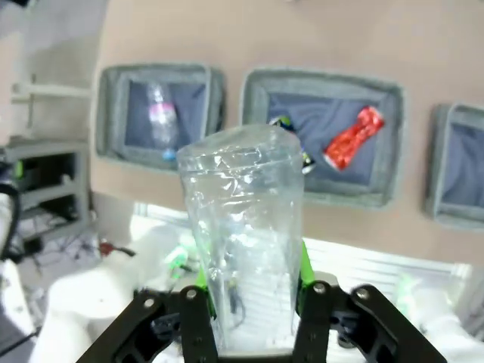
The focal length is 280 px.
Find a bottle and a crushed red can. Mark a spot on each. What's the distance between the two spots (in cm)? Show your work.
Bottle: pixel (162, 113), depth: about 55.6 cm
Crushed red can: pixel (342, 149), depth: about 46.7 cm
Gap in the image plane: about 35.7 cm
Depth gap = 55.6 - 46.7 = 8.9 cm
Total distance = sqrt(gap in the image plane^2 + depth gap^2) = sqrt(35.7^2 + 8.9^2) = 36.8 cm
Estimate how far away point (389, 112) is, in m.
0.454
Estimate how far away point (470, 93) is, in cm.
40.0
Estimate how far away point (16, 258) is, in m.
1.196
